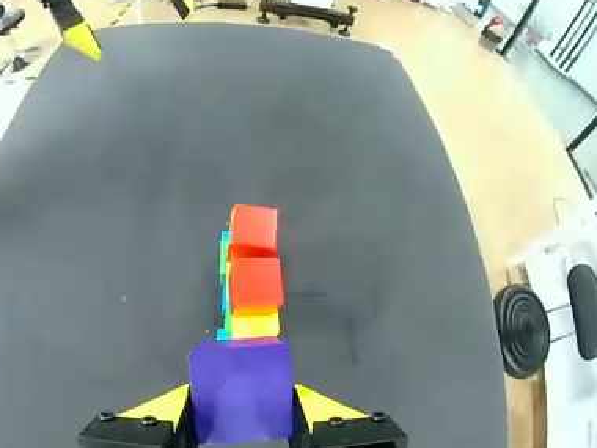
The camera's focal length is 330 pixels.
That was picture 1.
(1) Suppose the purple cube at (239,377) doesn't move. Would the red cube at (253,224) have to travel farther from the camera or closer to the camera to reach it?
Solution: Closer.
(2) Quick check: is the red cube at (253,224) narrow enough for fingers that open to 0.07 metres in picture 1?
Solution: Yes.
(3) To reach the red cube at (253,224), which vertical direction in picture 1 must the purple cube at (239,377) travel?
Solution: Up.
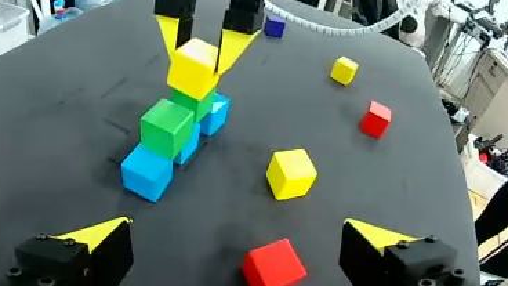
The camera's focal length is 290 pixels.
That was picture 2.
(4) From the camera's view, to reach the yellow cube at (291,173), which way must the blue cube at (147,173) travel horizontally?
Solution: Right.
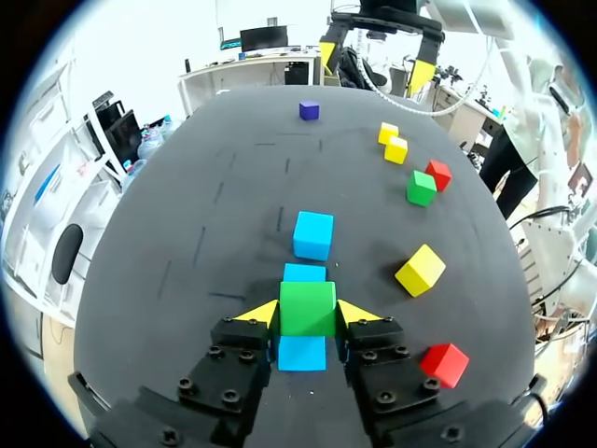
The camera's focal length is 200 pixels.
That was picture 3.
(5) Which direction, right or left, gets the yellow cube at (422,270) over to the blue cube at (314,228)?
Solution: Left.
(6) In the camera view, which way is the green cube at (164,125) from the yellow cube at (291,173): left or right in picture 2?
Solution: Left.
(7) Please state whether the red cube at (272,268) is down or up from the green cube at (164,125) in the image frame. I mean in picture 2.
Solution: Down.
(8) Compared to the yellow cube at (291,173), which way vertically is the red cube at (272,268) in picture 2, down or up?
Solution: Down.
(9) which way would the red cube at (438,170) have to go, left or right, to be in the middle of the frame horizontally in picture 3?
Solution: Left.
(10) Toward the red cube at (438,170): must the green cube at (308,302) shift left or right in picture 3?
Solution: Right.
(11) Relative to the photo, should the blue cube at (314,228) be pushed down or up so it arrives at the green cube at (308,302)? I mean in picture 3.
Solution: Down.
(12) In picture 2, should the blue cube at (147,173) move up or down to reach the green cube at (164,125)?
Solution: Up.
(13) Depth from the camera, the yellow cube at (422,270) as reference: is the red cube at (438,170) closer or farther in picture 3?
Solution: Farther.
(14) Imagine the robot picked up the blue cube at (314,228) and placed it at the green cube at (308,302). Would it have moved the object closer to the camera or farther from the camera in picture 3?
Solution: Closer.
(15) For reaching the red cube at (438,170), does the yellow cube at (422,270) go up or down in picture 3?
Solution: Up.
